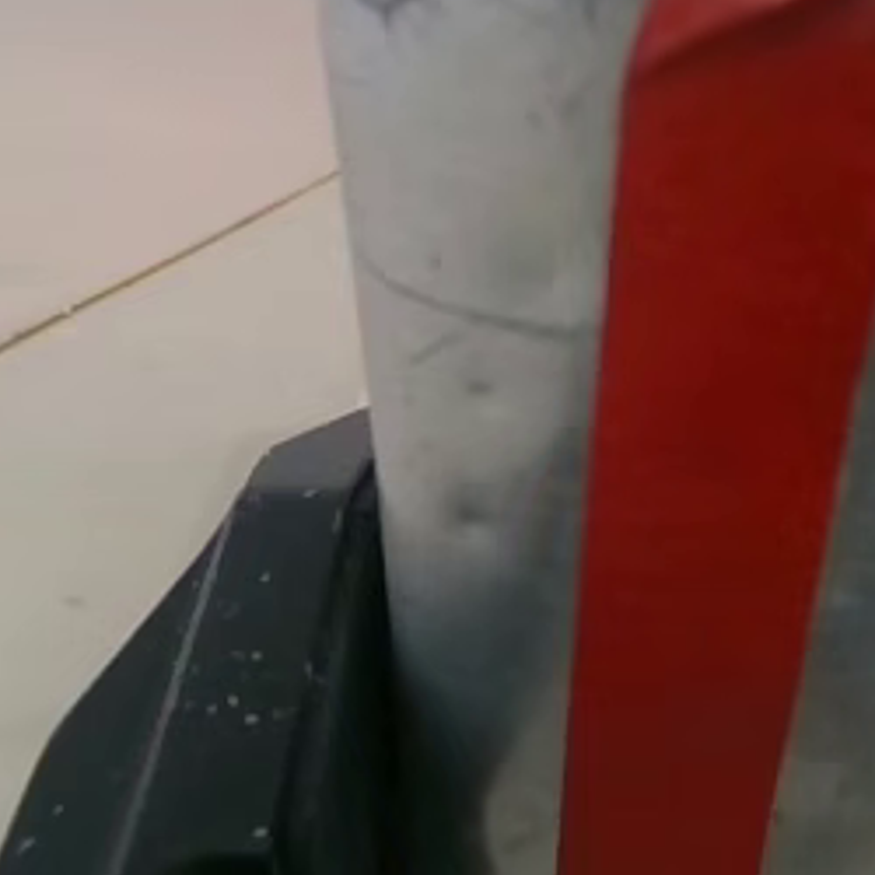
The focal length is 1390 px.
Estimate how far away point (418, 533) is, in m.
0.067
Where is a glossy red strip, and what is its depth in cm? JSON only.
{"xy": [747, 547], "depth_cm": 5.8}
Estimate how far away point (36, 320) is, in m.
0.383
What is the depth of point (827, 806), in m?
0.064
